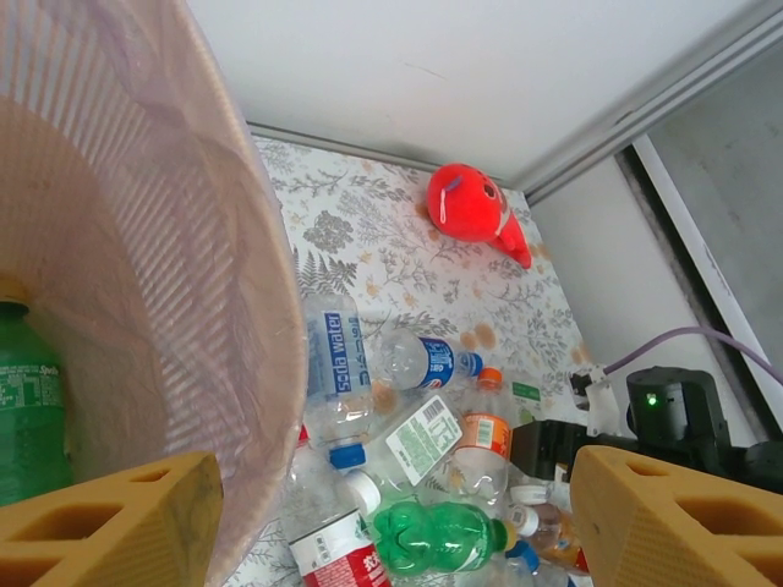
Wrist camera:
What lateral offset separates the green bottle located at (27, 404) from the gripper's fingertips, in cm? Return JSON. Count left as positive.
=> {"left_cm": 21.9}
What's the approach-axis offset to the green bottle located at (27, 404) from the fingertips, in cm? Return JSON.
=> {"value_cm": 15.8}
